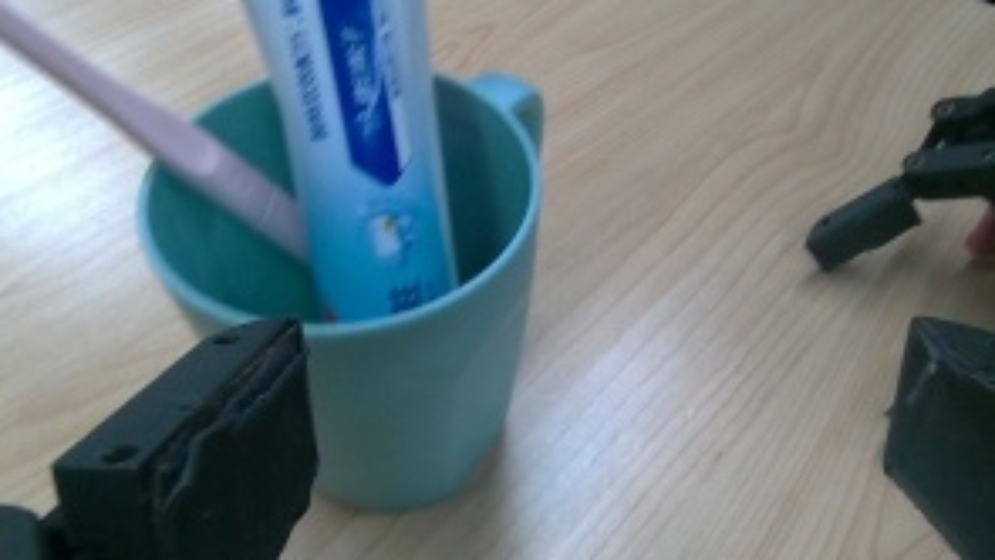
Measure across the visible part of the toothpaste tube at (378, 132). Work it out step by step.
Physical span ~ 3.2 cm
Opposite edges: (287, 143), (435, 126)
Apparent span = sqrt((435 - 287)**2 + (143 - 126)**2) = 149 px
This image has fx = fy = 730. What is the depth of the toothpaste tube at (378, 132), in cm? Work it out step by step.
Depth = focal length * physical span / apparent span = 730 * 3.2 / 149 = 15.7 cm
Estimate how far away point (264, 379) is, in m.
0.09
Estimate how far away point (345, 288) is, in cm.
16.8
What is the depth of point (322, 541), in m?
0.22
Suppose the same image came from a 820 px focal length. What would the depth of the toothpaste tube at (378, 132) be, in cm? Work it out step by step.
Depth = focal length * physical span / apparent span = 820 * 3.2 / 149 = 17.6 cm
